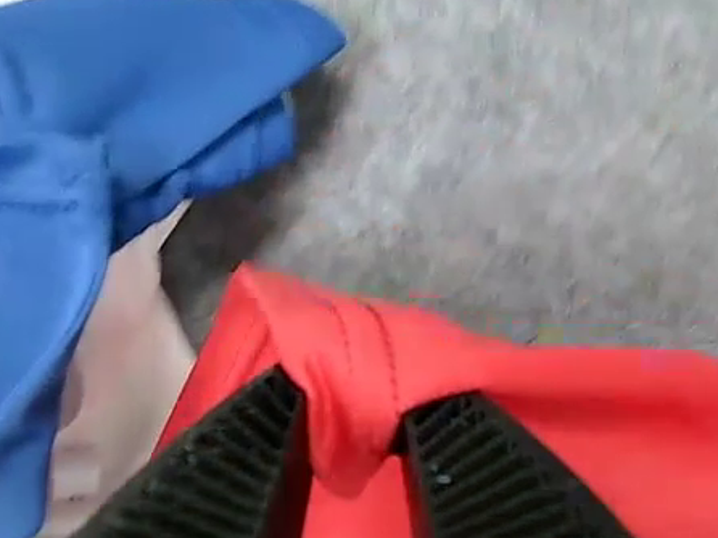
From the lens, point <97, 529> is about 8.9 centimeters away.
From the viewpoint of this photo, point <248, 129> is 20.8 centimeters away.
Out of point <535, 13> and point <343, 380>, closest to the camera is point <343, 380>.
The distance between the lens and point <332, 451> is 12.3 centimeters.
